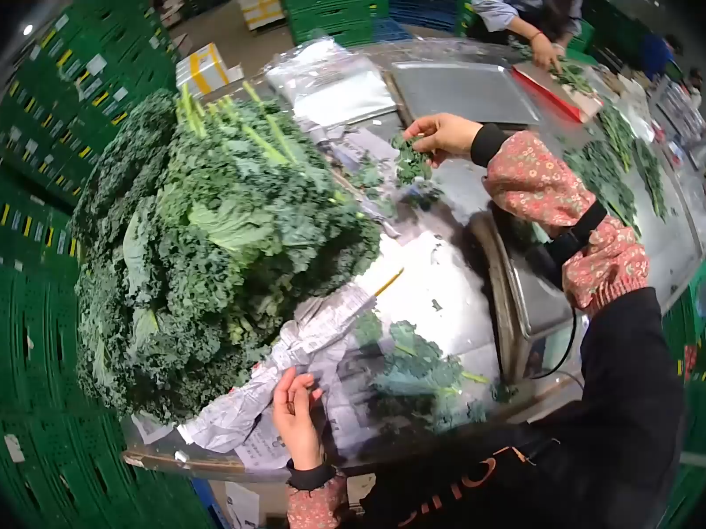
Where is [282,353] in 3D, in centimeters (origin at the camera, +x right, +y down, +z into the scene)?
(-11.6, 14.5, 41.9)

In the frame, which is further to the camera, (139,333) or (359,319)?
(359,319)

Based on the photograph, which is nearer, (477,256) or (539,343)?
(539,343)

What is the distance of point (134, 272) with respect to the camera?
0.837 ft

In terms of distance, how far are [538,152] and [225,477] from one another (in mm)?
766

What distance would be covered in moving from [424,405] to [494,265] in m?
0.282

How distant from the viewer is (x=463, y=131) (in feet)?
0.940

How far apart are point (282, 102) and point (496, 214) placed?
589 millimetres

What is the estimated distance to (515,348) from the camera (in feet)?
1.326

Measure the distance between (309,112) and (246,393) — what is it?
2.080 feet

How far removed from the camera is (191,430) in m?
0.389

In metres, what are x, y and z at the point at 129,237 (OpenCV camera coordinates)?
(-0.299, -0.039, 0.271)

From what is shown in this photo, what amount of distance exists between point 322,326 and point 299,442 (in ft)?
0.651

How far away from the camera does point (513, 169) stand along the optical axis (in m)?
0.249

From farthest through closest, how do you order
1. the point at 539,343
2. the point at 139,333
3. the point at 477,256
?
the point at 477,256 > the point at 539,343 > the point at 139,333

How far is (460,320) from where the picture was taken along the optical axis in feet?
1.593

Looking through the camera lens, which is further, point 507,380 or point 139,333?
point 507,380

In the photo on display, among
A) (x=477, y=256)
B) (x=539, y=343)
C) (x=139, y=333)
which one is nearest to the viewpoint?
(x=139, y=333)

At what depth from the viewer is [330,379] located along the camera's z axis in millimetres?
455

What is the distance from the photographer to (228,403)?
1.323ft

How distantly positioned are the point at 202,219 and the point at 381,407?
42.1cm

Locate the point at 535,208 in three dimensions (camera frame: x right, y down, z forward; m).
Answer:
(0.198, -0.062, 0.243)

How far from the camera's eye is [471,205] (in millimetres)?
549
